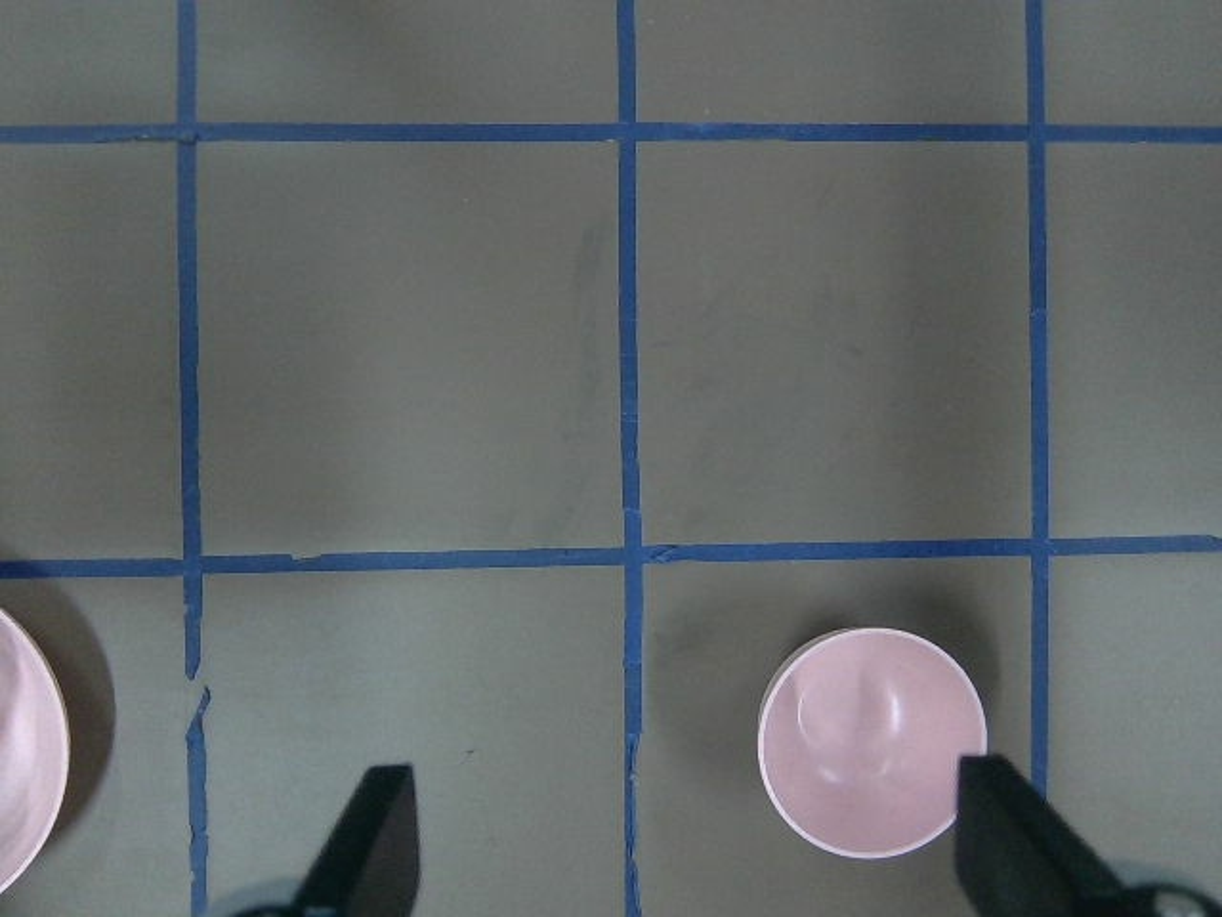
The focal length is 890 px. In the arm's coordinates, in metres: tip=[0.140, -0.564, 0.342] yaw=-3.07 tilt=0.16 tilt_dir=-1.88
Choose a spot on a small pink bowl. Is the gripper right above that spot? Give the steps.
Small pink bowl: pixel (871, 715)
Spot straight below the gripper: (607, 588)
Error right in the image ≈ 0.148 m
Error up in the image ≈ -0.076 m
Image right, in the arm's axes = (cos(yaw), sin(yaw)) = (cos(-3.07), sin(-3.07)) = (-0.997, -0.072)
Image up, in the arm's axes = (-sin(yaw), cos(yaw)) = (0.072, -0.997)
Move = error right × image right + error up × image up = 0.148 × (-0.997, -0.072) + (-0.076) × (0.072, -0.997) = (-0.153, 0.065) m
Goal = tip + move = (0.140, -0.564) + (-0.153, 0.065) = (-0.013, -0.499) m
Distance to move = √((-0.153)² + 0.065²) = 0.166 m
Lined up (within 0.02 m)? 0.166 ≥ 0.02, so no
